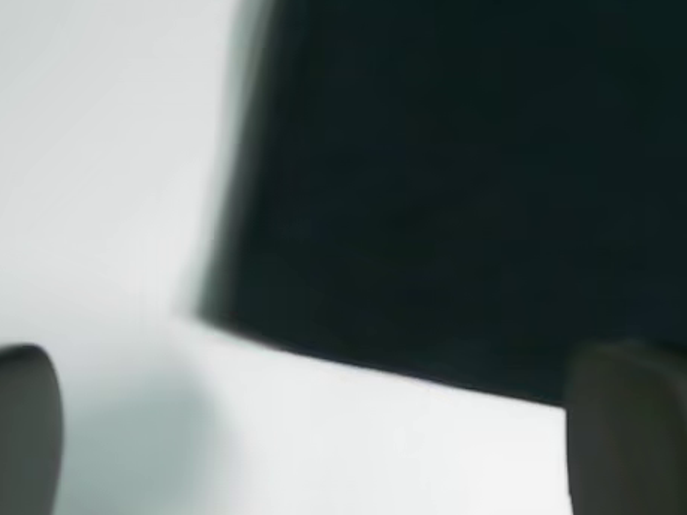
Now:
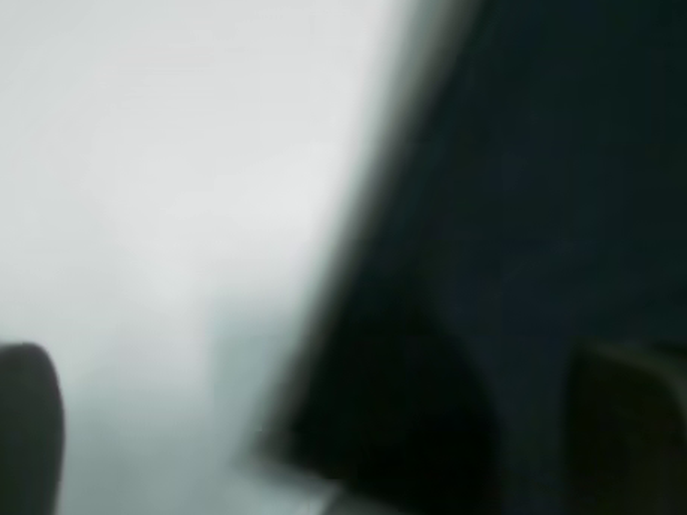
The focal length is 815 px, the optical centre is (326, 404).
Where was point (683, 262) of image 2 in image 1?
[544, 162]
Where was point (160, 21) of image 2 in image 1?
[154, 72]
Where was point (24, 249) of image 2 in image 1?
[94, 232]
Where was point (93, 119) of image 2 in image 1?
[122, 143]
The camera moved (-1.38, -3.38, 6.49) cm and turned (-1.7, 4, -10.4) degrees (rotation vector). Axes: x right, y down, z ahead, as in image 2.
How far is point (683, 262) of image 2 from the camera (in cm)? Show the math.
In image 1: (544, 162)
Lens distortion: small
Corrected for the turn = (544, 162) rotated by (1.7, -4, 10.4) degrees = (528, 178)
Parallax in x = 528 − 683 = -155 px
Pixels from centre = 528 − 326 = 202 px
Depth = (focal length × move right − pixels from centre × move ahead) ÷ parallax = (815 × (-1.38) − 202 × 6.49) ÷ (-155) = (-1124.7 − 1310.98) ÷ (-155) = -2435.68 ÷ (-155) = 15.7 cm
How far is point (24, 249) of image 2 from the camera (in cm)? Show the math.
In image 1: (94, 232)
Lens distortion: small
Corrected for the turn = (94, 232) rotated by (1.7, -4, 10.4) degrees = (68, 157)
Parallax in y = 157 − 249 = -92 px
Pixels from centre = 157 − 404 = -247 px
Depth = (focal length × move down − pixels from centre × move ahead) ÷ parallax = (815 × (-3.38) − (-247) × 6.49) ÷ (-92) = (-2754.7 − (-1603.03)) ÷ (-92) = -1151.67 ÷ (-92) = 12.5 cm
